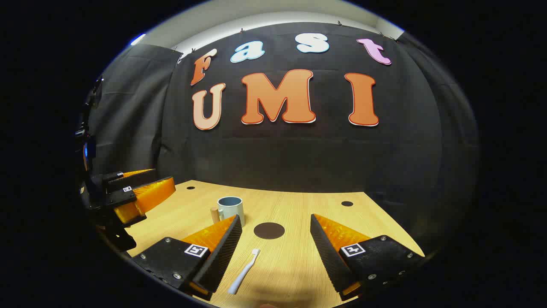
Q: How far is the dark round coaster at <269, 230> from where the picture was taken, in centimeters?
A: 32.5
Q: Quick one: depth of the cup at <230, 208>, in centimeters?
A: 31.3
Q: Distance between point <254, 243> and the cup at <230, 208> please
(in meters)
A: 0.115
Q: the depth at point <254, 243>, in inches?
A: 10.5
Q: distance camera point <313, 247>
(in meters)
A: 0.245
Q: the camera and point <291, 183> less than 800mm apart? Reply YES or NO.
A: YES.
